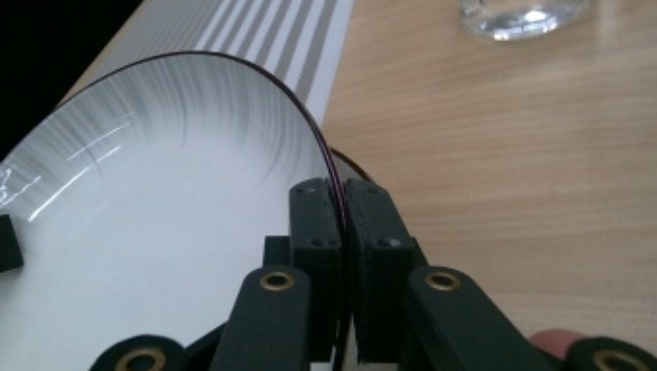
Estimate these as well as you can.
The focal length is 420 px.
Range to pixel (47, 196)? 0.186m.
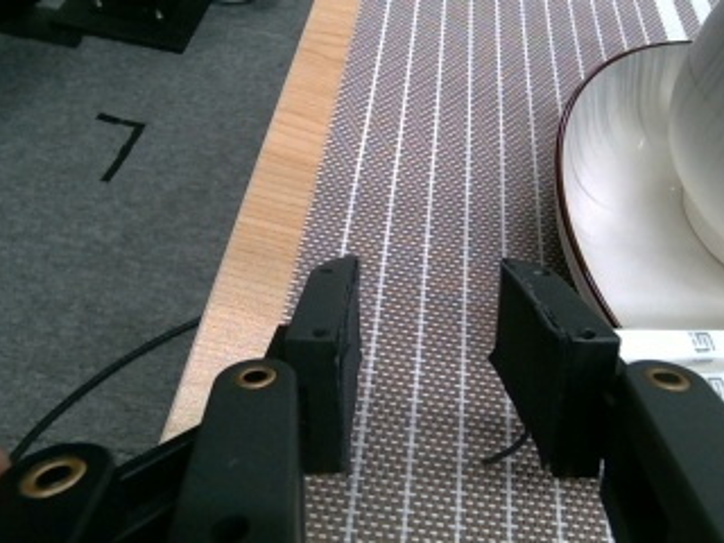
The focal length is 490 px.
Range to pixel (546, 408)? 0.078m.
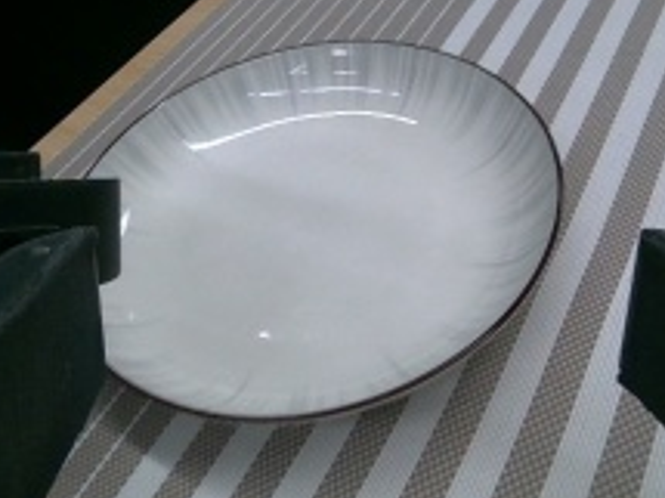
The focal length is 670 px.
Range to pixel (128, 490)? 0.211m.
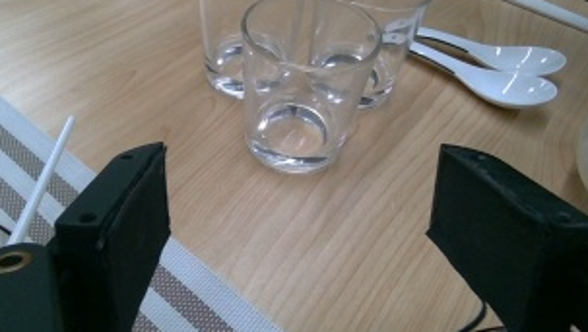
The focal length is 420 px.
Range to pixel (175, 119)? 0.279m.
